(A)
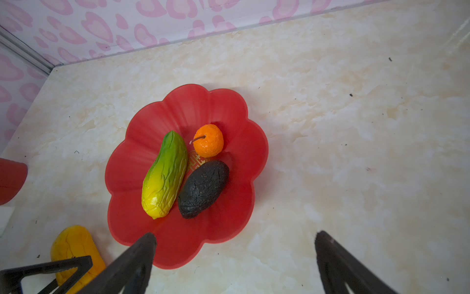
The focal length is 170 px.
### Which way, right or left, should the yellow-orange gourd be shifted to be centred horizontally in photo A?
Right

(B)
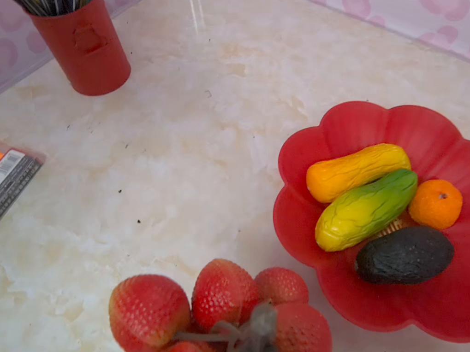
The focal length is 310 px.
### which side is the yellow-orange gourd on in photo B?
Right

